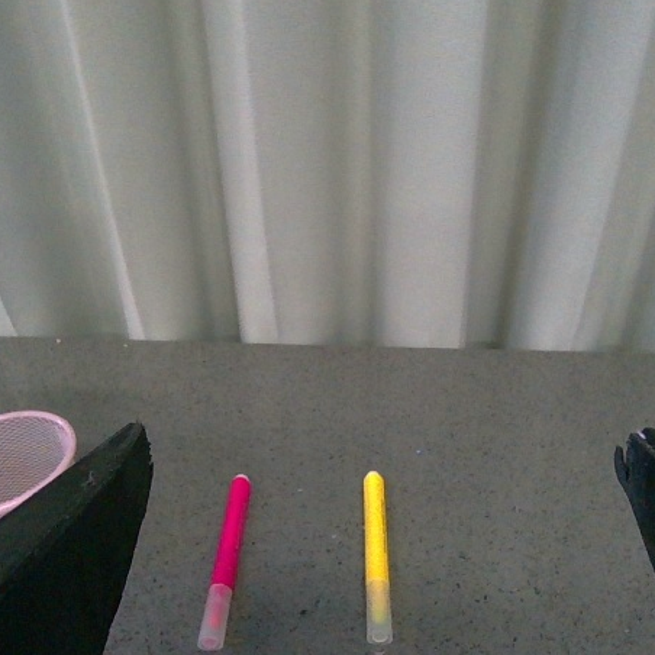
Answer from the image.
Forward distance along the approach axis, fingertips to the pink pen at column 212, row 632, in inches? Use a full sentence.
Moving straight along its axis, the tool tip reaches the level of the pink pen at column 212, row 632 after 5.0 in.
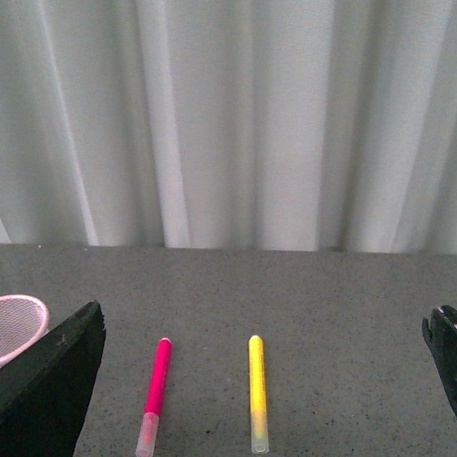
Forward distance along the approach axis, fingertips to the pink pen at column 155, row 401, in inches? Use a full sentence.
Moving straight along its axis, the tool tip reaches the level of the pink pen at column 155, row 401 after 6.7 in.
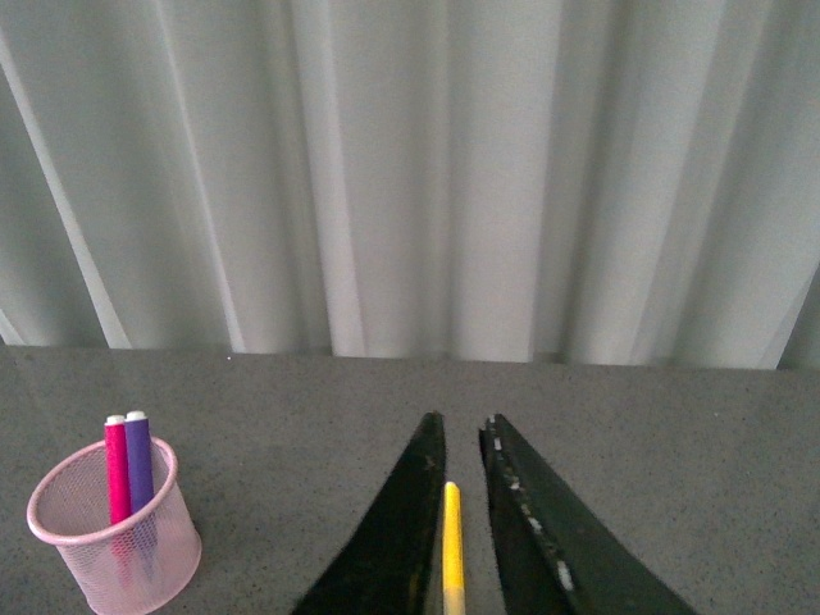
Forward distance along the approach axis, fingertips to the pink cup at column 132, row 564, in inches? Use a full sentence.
Moving straight along its axis, the tool tip reaches the level of the pink cup at column 132, row 564 after 5.0 in.
